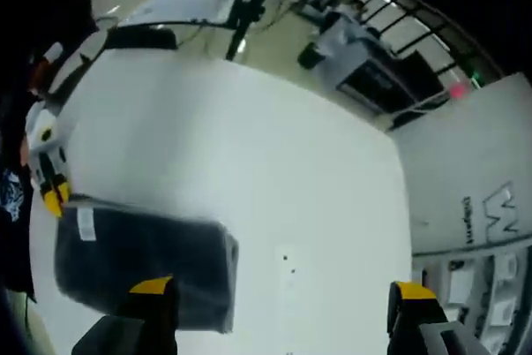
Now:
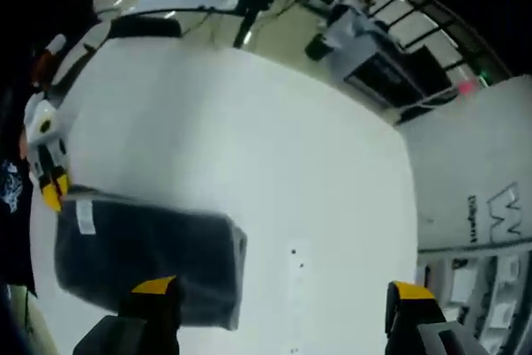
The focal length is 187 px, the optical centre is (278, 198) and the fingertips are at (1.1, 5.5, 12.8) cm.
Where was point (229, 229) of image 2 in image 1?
[222, 237]
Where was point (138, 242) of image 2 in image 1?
[135, 247]
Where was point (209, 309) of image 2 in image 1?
[204, 312]
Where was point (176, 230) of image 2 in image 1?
[170, 238]
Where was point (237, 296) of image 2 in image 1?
[231, 300]
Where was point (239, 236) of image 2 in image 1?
[231, 243]
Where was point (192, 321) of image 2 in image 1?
[188, 323]
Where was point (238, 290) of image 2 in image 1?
[231, 295]
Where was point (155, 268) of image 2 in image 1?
[152, 271]
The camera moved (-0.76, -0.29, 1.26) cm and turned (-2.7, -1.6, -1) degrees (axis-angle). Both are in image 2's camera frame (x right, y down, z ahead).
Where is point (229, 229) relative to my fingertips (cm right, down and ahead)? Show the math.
Match in image 1: (222, 237)
Lens distortion: small
Corrected for the turn = (222, 237) rotated by (2.7, 1.6, 1) degrees = (228, 227)
Shift in y = 227 − 229 = -2 px, too small to triangulate
Estimated depth ≈ 25.5 cm
Right of the camera ≈ -6.9 cm
Down from the camera ≈ 4.4 cm
Offset = (right, down, depth) − fingertips = (-6.9, 4.4, 25.5) − (1.1, 5.5, 12.8) = (-8.0, -1.1, 12.7) cm
Would closing now pinch that exact spot? no
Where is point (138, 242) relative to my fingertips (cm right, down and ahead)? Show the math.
Match in image 1: (135, 247)
Lens distortion: too large to triangulate
Estimated depth ≈ 19.6 cm
Right of the camera ≈ -19.2 cm
Down from the camera ≈ 6.0 cm
Offset = (right, down, depth) − fingertips = (-19.2, 6.0, 19.6) − (1.1, 5.5, 12.8) = (-20.3, 0.5, 6.8) cm
Would closing now pinch that exact spot? no
